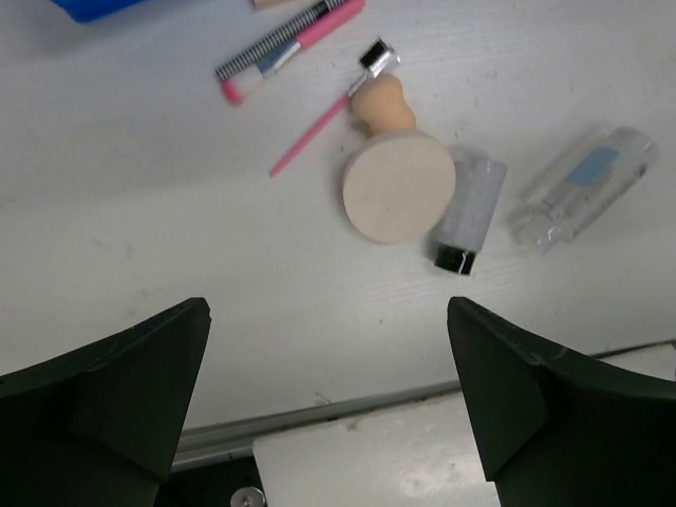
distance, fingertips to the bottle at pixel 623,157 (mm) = 292
